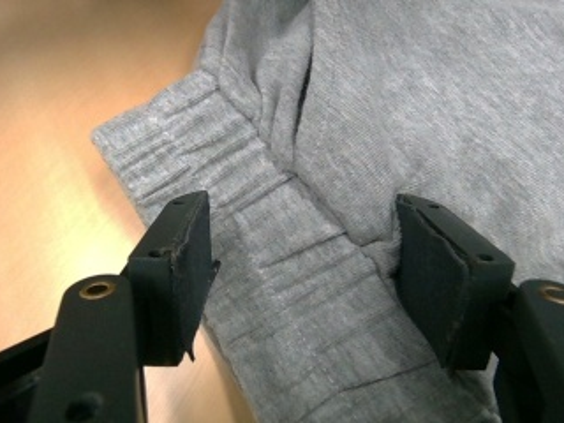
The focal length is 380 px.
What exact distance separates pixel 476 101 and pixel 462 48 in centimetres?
2.5

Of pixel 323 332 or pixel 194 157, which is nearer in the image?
pixel 323 332

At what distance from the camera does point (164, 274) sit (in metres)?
0.071

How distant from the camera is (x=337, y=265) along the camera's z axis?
0.325 ft

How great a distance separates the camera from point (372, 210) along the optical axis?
0.102 meters

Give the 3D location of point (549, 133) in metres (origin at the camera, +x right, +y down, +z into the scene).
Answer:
(0.078, -0.023, 0.114)

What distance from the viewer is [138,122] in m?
0.118

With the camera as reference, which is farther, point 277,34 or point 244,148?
point 277,34

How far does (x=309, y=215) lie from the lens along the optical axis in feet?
0.349

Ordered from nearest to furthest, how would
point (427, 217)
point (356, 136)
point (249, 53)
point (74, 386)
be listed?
point (74, 386), point (427, 217), point (356, 136), point (249, 53)

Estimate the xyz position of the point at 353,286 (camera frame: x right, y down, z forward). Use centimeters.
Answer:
(1.8, 1.9, 9.7)

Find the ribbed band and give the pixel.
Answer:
[187, 150]

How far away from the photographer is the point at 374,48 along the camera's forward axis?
13.6cm

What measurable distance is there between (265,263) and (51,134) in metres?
0.094

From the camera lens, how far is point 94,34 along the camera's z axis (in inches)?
6.04

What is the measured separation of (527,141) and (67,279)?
5.56 inches

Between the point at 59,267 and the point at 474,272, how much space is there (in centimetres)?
11.1

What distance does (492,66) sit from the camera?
0.130m
